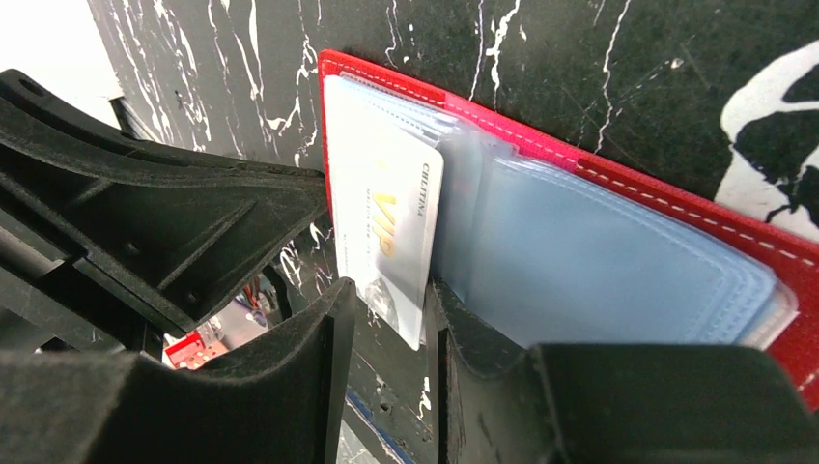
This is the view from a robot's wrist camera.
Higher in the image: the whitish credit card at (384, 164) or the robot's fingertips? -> the whitish credit card at (384, 164)
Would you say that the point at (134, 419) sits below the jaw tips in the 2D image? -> yes
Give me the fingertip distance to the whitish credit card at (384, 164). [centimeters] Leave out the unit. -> 4.4
